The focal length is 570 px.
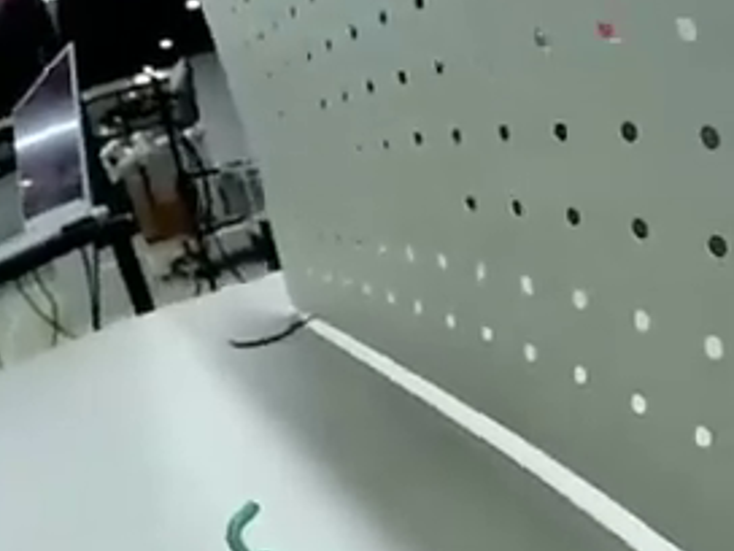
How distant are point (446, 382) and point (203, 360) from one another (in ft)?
0.662

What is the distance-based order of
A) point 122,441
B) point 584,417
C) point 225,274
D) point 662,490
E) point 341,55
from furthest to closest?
point 225,274 → point 122,441 → point 341,55 → point 584,417 → point 662,490

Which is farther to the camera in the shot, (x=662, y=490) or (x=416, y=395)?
(x=416, y=395)

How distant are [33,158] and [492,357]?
33.87 inches

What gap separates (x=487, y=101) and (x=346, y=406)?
0.172m

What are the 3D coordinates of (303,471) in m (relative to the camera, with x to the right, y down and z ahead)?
(-0.026, 0.085, 0.236)

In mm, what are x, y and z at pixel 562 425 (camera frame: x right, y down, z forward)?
(74, 49, 196)

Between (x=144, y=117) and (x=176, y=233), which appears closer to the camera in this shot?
(x=176, y=233)

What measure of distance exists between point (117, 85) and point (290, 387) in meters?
5.771

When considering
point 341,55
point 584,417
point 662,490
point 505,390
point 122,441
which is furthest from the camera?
point 122,441

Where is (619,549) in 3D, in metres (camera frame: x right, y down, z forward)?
(0.091, 0.081, 0.164)

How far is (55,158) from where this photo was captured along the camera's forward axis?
29.02 inches

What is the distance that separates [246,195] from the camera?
5.001 metres

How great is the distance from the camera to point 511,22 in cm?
16.2

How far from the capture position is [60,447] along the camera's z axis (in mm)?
293

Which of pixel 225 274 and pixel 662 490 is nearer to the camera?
pixel 662 490

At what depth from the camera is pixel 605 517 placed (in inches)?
7.03

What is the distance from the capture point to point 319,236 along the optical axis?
0.356m

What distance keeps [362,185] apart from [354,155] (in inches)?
0.60

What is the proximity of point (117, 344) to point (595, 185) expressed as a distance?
1.455 ft

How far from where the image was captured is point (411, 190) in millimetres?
248

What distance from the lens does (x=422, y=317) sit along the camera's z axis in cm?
27.1

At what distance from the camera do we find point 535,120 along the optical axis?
0.560 feet
